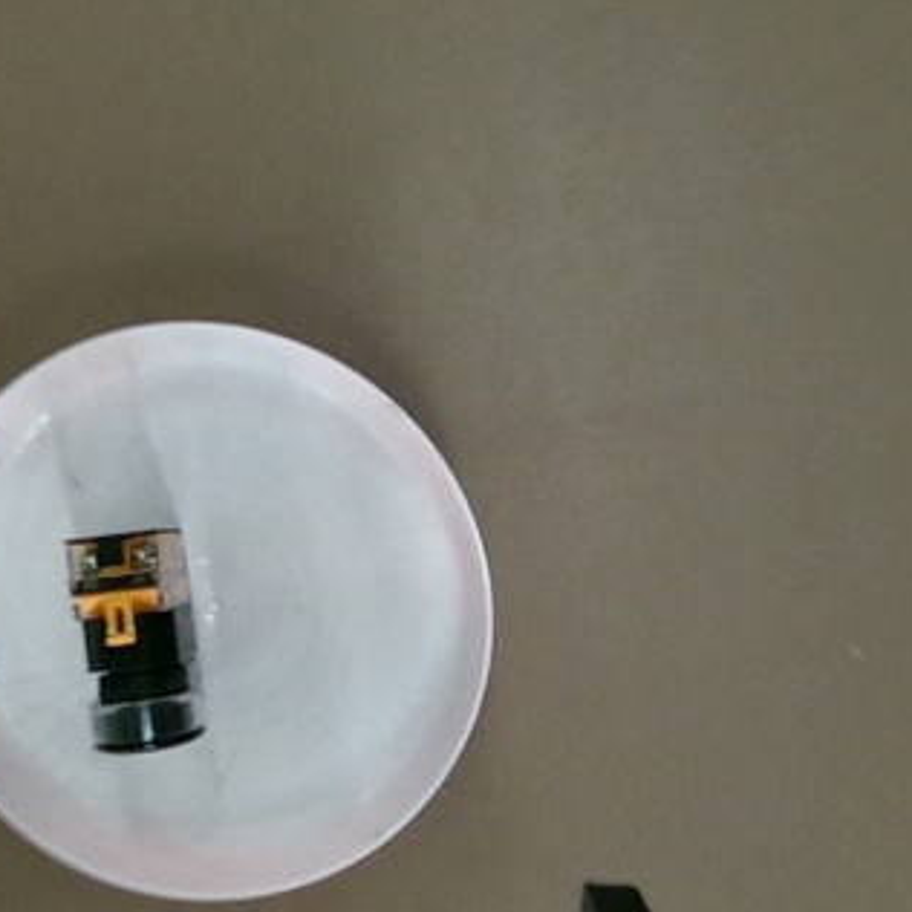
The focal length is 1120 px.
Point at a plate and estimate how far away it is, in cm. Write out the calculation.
Pixel: (339, 570)
Endpoints: (200, 324), (200, 899)
Span in pixels = 899 - 324 = 575 px
Real span: about 18.6 cm
Depth = focal length * real span / span in pixels = 1120 * 18.6 / 575 = 36.2 cm
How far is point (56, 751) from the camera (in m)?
0.376
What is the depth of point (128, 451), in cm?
36.1
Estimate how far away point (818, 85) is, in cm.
33.3
